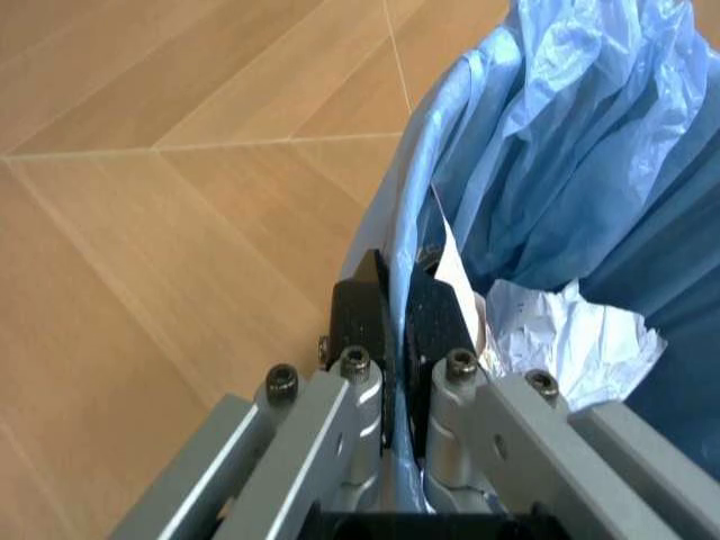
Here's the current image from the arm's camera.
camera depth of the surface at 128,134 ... 529 mm.
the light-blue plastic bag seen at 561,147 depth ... 167 mm.
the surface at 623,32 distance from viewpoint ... 138 mm.
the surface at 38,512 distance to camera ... 347 mm.
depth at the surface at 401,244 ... 111 mm.
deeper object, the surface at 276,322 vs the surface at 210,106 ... The surface at 210,106.
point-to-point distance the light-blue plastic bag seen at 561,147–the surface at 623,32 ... 39 mm.
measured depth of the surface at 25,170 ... 494 mm.
